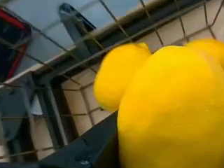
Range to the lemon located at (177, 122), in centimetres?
7.5 centimetres

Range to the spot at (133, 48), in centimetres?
20.5 centimetres

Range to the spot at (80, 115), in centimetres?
25.4 centimetres

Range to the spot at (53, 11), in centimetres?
145.0 centimetres

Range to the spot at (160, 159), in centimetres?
7.7 centimetres

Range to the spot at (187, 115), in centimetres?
7.5 centimetres

